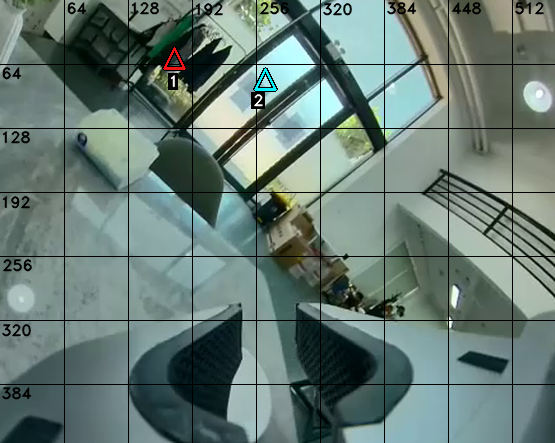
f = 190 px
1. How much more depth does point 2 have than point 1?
The depth of point 2 exceeds that of point 1 by 80 cm.
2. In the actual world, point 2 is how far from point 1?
Measured in 3D, the distance from point 2 to point 1 is 132 cm.
